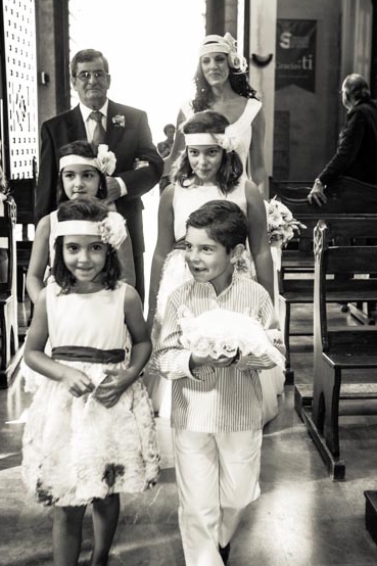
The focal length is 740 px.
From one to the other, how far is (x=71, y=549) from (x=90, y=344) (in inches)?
26.1

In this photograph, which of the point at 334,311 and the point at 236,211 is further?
the point at 334,311

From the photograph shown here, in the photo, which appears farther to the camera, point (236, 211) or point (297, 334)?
point (297, 334)

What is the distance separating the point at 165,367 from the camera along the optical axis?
8.12 ft

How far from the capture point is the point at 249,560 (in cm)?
294

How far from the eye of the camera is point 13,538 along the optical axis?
10.2ft

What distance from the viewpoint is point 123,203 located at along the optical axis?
3.89 meters

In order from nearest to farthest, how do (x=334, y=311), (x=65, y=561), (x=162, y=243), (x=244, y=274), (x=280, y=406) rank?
(x=65, y=561)
(x=244, y=274)
(x=162, y=243)
(x=280, y=406)
(x=334, y=311)

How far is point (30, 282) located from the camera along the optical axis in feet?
11.0

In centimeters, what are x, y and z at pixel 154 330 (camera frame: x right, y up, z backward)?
(-16, -22, -347)

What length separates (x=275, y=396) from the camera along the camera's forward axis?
13.4 feet

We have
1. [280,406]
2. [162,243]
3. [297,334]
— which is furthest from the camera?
[297,334]

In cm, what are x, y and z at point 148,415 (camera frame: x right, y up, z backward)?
(-14, -45, -254)

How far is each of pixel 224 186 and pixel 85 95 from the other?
2.97ft

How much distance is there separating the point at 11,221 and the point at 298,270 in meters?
2.38

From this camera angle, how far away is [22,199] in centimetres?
765

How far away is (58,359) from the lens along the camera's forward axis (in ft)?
8.15

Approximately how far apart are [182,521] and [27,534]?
2.91 ft

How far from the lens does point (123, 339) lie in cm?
253

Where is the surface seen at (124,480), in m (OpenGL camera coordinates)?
(-0.21, -0.64, -2.42)

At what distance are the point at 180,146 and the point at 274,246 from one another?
80cm

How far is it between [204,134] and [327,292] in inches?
90.7

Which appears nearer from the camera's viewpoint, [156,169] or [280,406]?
[156,169]
